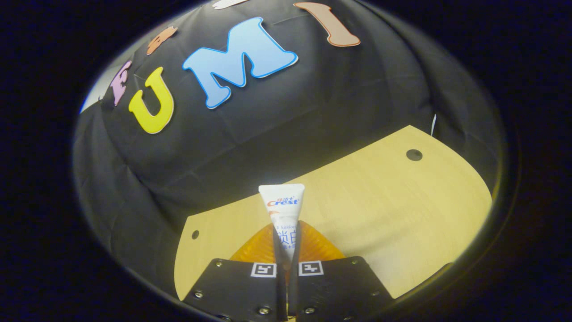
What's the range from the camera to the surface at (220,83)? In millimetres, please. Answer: 363 mm from the camera.
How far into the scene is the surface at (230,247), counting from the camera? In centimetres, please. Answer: About 34.5 cm.
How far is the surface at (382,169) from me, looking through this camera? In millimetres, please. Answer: The camera is 350 mm from the surface at (382,169).
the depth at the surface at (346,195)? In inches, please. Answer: I'd say 13.7 in.
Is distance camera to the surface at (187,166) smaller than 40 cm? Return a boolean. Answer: False
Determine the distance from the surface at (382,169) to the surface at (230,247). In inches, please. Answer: Straight line: 20.6 in.
